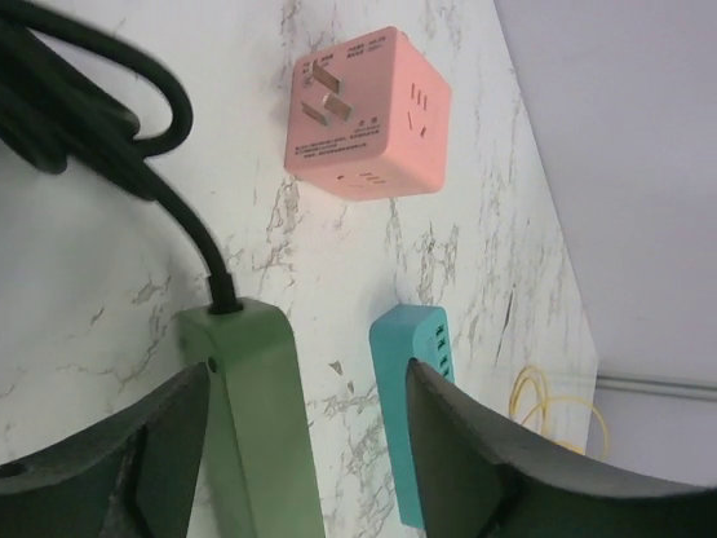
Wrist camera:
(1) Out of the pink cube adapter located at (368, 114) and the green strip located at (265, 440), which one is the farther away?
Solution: pink cube adapter
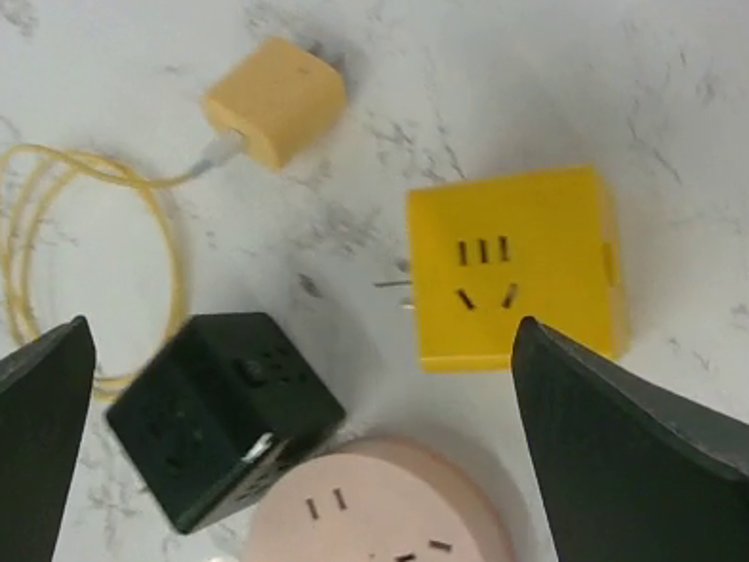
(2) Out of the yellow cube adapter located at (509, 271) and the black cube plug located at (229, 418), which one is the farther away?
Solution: black cube plug
